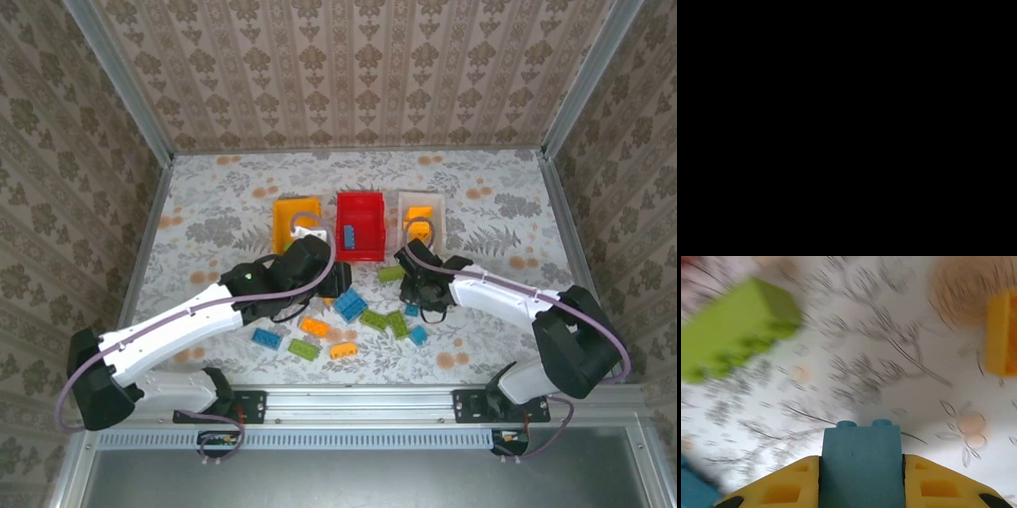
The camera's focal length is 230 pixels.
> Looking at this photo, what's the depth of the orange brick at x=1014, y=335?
~0.082 m.
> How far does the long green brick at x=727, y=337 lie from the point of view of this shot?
~0.098 m.
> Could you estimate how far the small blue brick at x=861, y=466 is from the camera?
~0.086 m.
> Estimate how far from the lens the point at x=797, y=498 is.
~0.066 m.
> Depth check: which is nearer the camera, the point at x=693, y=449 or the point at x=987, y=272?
The point at x=987, y=272.
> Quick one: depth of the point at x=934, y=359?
~0.110 m.
